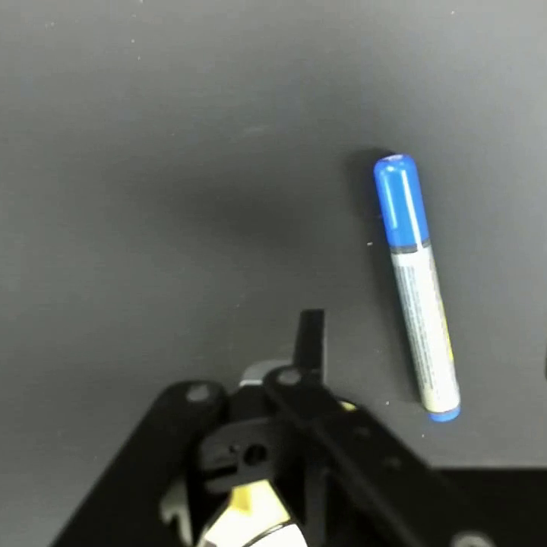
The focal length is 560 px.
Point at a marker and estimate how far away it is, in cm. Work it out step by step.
Position in the image: (426, 326)
Opposite edges: (398, 292), (439, 284)
Apparent span = sqrt((439 - 398)^2 + (292 - 284)^2) = 42 px
Actual span: about 1.9 cm
Depth = focal length * actual span / apparent span = 560 * 1.9 / 42 = 25.3 cm
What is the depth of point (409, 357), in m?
0.276
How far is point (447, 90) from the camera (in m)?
0.233
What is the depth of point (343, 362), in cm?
27.2
